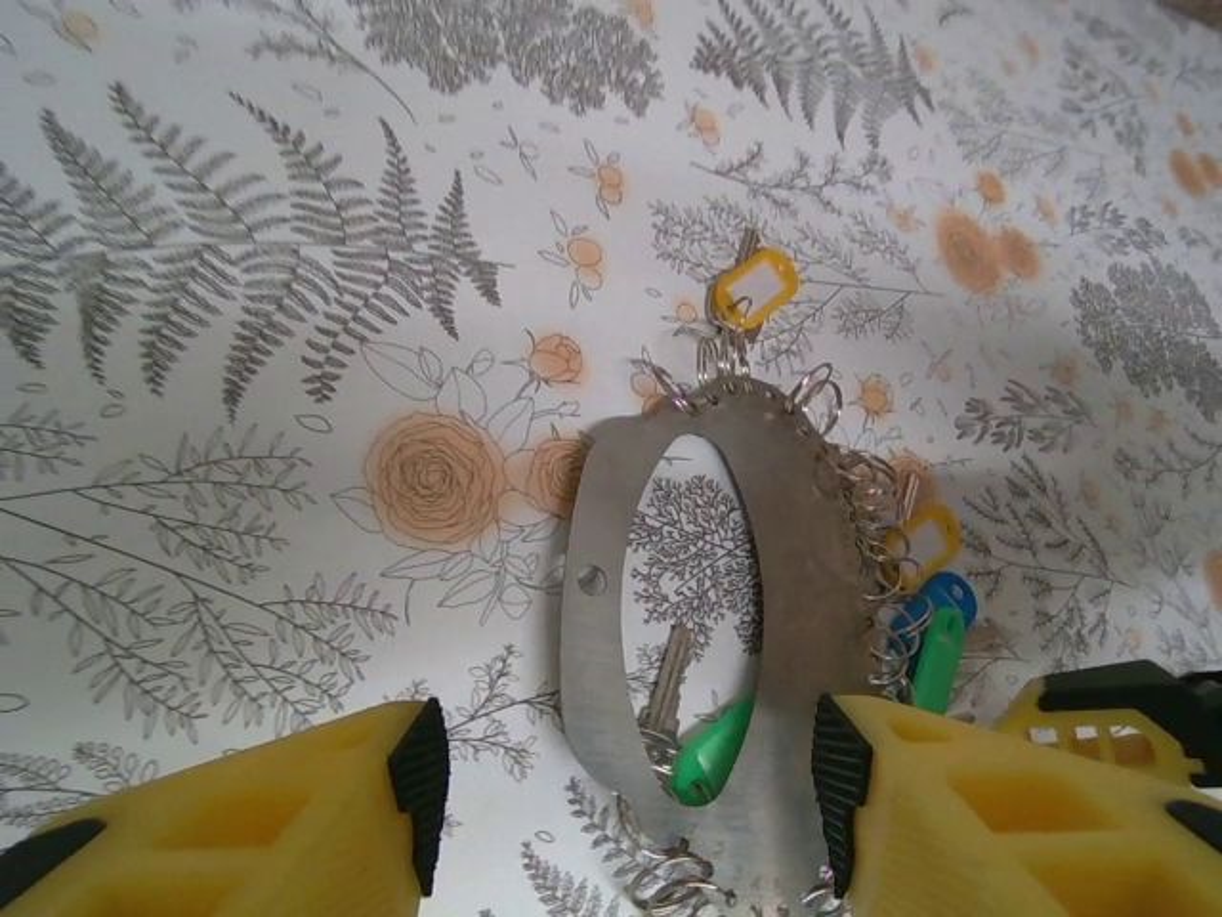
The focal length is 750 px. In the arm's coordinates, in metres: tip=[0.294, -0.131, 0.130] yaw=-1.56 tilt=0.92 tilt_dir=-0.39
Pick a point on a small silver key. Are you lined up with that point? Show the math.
Small silver key: pixel (659, 717)
Going straight down, the gripper lands at: (427, 741)
Offset right in the image: about 0.069 m
Offset up in the image: about 0.006 m
Image right, in the arm's axes = (cos(yaw), sin(yaw)) = (cos(-1.56), sin(-1.56)) = (0.011, -1.000)
Image up, in the arm's axes = (-sin(yaw), cos(yaw)) = (1.000, 0.011)
Move = offset right * image right + offset up * image up = 0.069 * (0.011, -1.000) + 0.006 * (1.000, 0.011) = (0.007, -0.069) m
New position = tip + move = (0.294, -0.131) + (0.007, -0.069) = (0.301, -0.200) m
Distance to move = sqrt(0.007^2 + (-0.069)^2) = 0.069 m
Lined up (within 0.02 m)? 0.069 >= 0.02, so no
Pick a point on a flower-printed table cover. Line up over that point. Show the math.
Flower-printed table cover: pixel (346, 256)
Going straight down, the gripper lands at: (427, 741)
Offset right in the image: about -0.035 m
Offset up in the image: about 0.135 m
Image right, in the arm's axes = (cos(yaw), sin(yaw)) = (cos(-1.56), sin(-1.56)) = (0.011, -1.000)
Image up, in the arm's axes = (-sin(yaw), cos(yaw)) = (1.000, 0.011)
Move = offset right * image right + offset up * image up = -0.035 * (0.011, -1.000) + 0.135 * (1.000, 0.011) = (0.135, 0.036) m
New position = tip + move = (0.294, -0.131) + (0.135, 0.036) = (0.429, -0.095) m
Distance to move = sqrt(0.135^2 + 0.036^2) = 0.140 m
Lined up to begin with (within 0.02 m)? 0.140 >= 0.02, so no
